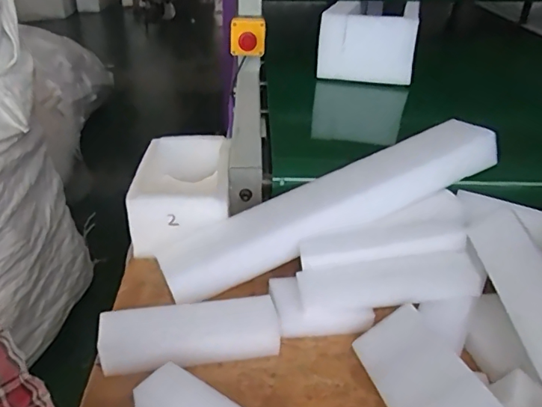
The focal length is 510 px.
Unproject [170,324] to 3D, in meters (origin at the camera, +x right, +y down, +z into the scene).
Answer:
(-0.115, 0.138, 0.564)

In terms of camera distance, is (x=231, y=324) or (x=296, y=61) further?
(x=296, y=61)

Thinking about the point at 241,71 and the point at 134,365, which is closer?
the point at 134,365

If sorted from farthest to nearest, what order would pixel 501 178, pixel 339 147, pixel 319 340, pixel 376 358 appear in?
pixel 339 147 > pixel 501 178 > pixel 319 340 > pixel 376 358

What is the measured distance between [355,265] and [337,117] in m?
0.581

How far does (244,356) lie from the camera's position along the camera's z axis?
1.841 feet

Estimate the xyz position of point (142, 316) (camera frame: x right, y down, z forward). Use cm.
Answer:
(-14.7, 12.9, 56.3)

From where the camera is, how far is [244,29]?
108.8 cm

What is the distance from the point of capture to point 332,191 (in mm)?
724

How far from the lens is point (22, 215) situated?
1.273 metres

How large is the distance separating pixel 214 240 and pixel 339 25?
0.630 meters

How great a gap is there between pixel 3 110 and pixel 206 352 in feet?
3.290

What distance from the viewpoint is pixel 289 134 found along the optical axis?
1209mm

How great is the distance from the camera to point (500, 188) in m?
0.801

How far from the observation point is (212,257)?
2.273 feet

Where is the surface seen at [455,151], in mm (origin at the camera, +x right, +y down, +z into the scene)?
(249, -70, 711)

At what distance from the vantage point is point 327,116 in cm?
115.3

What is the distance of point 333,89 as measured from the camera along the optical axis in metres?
1.135

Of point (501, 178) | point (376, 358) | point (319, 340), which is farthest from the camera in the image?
point (501, 178)

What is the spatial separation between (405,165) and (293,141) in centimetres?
50.3

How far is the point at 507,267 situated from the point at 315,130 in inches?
26.22

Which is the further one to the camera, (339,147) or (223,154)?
(339,147)

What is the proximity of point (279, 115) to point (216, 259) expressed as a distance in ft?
1.991
